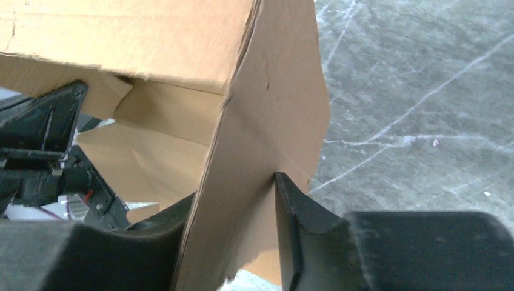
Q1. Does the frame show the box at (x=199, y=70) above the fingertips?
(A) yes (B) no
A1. (A) yes

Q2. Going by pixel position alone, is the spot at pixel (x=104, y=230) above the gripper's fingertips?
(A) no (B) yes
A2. (A) no

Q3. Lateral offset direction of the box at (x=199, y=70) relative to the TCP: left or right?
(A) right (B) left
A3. (B) left

